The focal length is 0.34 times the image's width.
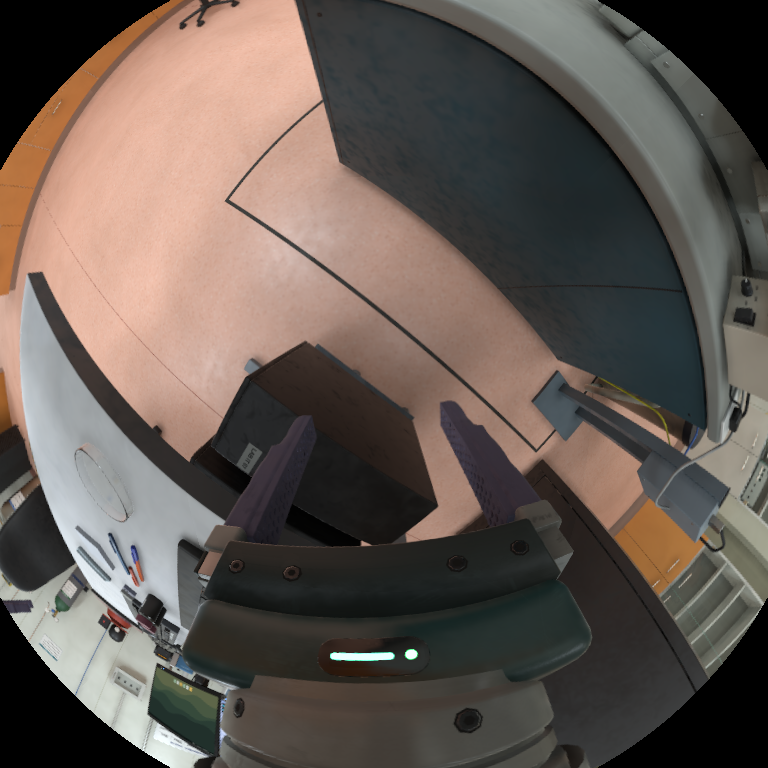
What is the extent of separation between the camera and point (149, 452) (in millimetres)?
144

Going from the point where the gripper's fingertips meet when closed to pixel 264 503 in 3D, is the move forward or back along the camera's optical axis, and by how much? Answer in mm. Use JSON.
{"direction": "back", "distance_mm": 82}

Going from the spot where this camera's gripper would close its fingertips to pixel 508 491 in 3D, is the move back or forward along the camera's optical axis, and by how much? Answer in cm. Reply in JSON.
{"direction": "back", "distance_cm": 8.8}

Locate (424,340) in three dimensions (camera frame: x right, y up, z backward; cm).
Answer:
(13.4, 14.4, -86.3)

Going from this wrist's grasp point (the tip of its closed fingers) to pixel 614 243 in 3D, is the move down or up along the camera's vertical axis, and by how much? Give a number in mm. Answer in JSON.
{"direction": "up", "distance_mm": 222}

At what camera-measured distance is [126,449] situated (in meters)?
0.137

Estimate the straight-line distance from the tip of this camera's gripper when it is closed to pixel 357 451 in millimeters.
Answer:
315

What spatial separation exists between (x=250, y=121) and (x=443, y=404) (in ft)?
4.068

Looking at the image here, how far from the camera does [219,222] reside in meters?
0.700

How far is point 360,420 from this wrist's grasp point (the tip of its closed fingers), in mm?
427

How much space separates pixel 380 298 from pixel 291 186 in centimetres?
51.4

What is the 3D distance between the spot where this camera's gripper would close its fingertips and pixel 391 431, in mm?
507

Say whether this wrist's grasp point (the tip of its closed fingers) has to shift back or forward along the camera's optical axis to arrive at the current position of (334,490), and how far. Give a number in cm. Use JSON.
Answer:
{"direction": "forward", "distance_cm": 30.2}

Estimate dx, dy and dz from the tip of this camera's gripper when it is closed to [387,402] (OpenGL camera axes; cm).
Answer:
(1.6, -3.6, -68.7)

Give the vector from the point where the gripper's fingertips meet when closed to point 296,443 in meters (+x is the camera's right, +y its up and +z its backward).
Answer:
(-0.040, -0.007, 0.038)

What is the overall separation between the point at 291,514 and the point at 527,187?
76.0 centimetres

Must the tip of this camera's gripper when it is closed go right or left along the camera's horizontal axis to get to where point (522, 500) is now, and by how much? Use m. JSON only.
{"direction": "right", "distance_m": 0.050}

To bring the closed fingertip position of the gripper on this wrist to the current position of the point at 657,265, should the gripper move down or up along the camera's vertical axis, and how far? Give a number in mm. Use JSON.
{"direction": "up", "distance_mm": 179}

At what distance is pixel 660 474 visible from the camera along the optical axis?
38.0cm

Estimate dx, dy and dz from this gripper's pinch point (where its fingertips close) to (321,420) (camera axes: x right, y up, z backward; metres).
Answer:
(-0.108, -0.042, -0.298)
